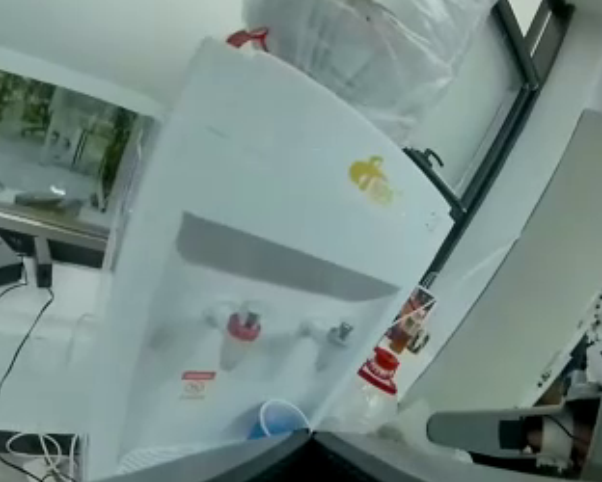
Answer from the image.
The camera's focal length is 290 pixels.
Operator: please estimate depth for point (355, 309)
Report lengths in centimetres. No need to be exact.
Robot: 33
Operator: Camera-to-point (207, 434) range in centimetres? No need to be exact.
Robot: 30
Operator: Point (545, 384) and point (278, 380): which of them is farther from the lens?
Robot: point (545, 384)
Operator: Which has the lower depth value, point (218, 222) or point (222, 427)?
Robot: point (218, 222)
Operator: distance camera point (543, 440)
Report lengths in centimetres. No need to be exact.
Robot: 13
